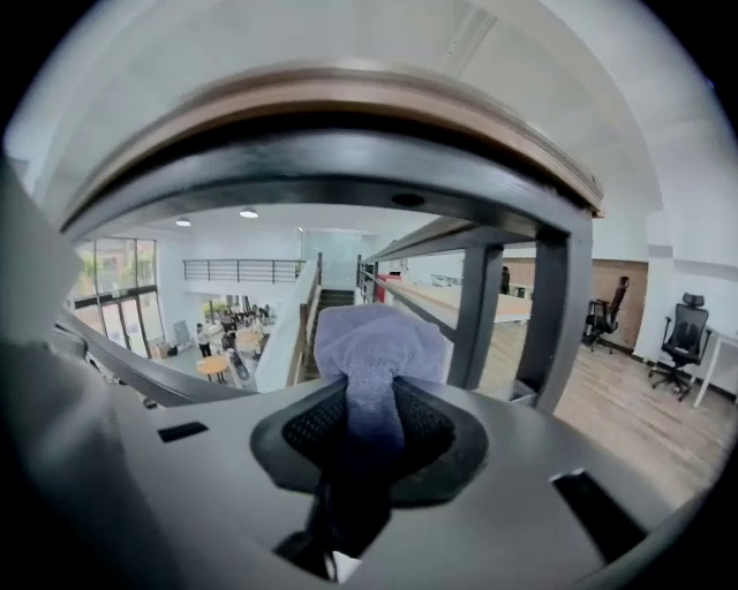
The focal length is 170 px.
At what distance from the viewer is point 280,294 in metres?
6.095

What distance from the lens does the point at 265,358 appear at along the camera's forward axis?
238.7 cm

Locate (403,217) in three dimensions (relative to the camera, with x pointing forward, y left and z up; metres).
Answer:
(6.026, -1.211, 2.687)

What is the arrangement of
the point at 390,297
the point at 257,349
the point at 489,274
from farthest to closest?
the point at 257,349, the point at 390,297, the point at 489,274

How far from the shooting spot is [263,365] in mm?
2296

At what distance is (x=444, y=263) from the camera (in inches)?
245.20

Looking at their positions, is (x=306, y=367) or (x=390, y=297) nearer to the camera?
(x=390, y=297)

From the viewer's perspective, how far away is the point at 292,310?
3.656 meters

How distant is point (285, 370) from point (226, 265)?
5.603m

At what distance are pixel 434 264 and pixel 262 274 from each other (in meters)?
6.537

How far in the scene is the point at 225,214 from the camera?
5.404m

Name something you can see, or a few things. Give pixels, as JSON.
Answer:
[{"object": "purple cloth", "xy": [374, 346]}]

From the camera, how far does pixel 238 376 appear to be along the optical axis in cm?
394.0

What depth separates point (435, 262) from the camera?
20.441 feet

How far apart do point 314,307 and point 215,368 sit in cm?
344.8

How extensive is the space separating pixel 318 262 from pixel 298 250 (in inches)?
61.03

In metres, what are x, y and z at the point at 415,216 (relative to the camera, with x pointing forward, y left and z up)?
(6.004, -1.685, 2.746)

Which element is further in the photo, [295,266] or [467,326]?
[295,266]
